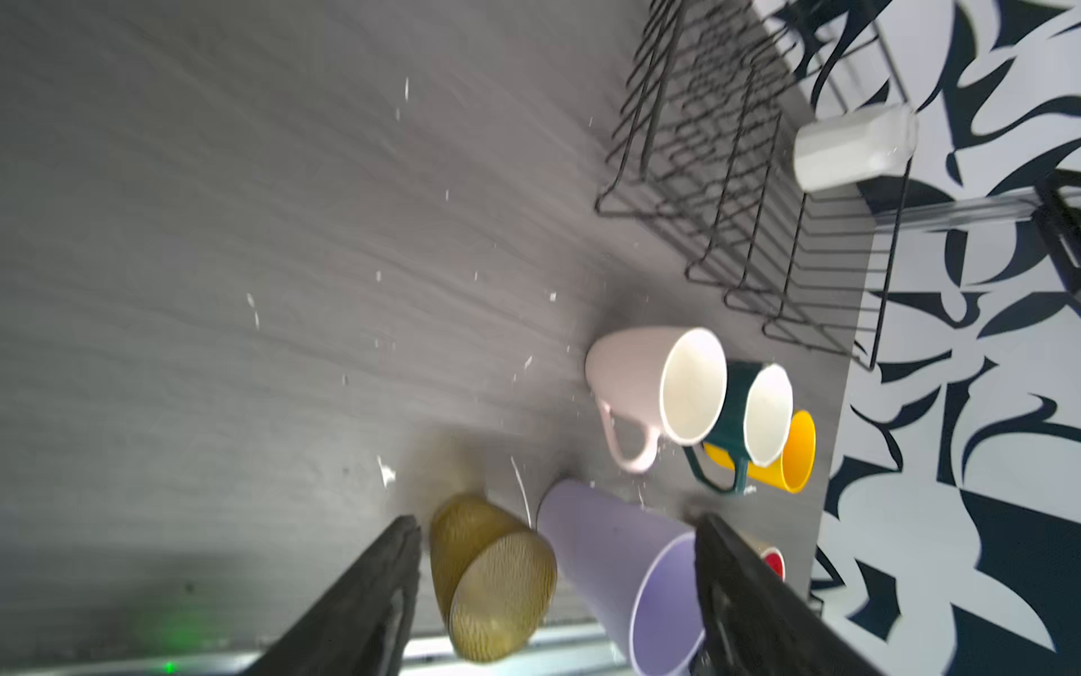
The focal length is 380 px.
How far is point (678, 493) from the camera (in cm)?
44.9
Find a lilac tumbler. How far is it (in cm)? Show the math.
Location: (625, 552)
Edges: (587, 601), (687, 525)
Apparent size = sqrt((687 - 587)^2 + (601 - 525)^2) = 126 px
Actual size: about 8.4 cm
Depth = focal length * actual size / apparent size = 380 * 8.4 / 126 = 25.3 cm
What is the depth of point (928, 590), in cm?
61.2
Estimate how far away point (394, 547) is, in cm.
8.8
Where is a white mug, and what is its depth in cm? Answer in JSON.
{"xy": [655, 369], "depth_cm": 27.2}
